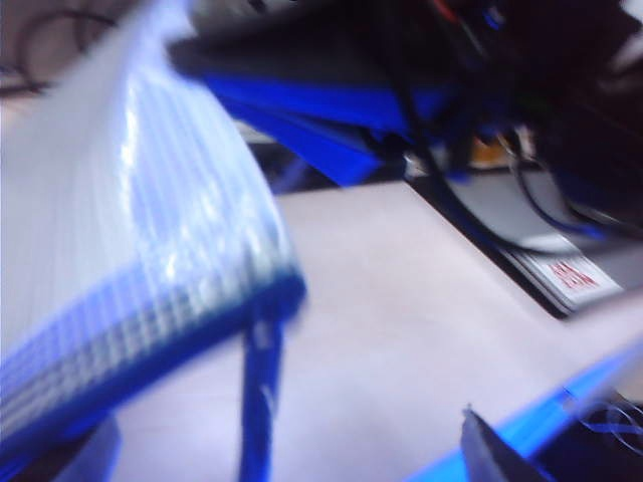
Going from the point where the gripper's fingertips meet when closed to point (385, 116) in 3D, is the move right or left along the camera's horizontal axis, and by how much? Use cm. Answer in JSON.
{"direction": "right", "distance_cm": 2.8}

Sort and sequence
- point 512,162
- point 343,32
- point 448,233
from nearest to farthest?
point 343,32 → point 448,233 → point 512,162

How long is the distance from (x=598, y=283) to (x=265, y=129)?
0.49 meters

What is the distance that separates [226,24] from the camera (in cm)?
13.3

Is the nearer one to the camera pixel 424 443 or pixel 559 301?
pixel 424 443

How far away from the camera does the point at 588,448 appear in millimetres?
836

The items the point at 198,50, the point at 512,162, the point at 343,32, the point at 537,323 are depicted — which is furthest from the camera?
the point at 512,162

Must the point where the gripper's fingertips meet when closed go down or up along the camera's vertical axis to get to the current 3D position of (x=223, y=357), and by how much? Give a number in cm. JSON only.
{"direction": "down", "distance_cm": 4.8}

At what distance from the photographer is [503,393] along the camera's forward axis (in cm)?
38.2

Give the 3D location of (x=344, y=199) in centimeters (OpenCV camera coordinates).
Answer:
(1.7, -5.2, 55.2)

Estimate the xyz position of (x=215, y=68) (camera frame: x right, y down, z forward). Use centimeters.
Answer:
(-3.2, -4.8, 12.8)

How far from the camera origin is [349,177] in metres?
0.18

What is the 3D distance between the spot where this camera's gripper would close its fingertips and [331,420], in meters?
0.24

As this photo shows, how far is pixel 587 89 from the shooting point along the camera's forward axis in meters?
0.20

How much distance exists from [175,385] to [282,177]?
0.882ft

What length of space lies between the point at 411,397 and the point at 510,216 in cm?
31.1

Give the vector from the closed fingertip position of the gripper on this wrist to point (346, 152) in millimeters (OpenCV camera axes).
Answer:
(15, -71, 74)

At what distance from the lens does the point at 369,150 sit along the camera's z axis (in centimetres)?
17.3

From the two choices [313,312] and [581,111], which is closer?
[581,111]

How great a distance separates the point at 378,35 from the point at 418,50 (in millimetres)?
14

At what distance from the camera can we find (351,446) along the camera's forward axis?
312 mm

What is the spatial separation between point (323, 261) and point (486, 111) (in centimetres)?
27.8

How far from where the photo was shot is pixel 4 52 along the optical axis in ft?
1.73

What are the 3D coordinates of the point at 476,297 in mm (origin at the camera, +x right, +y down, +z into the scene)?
(151, 57, 469)

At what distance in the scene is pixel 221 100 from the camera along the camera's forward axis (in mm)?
138
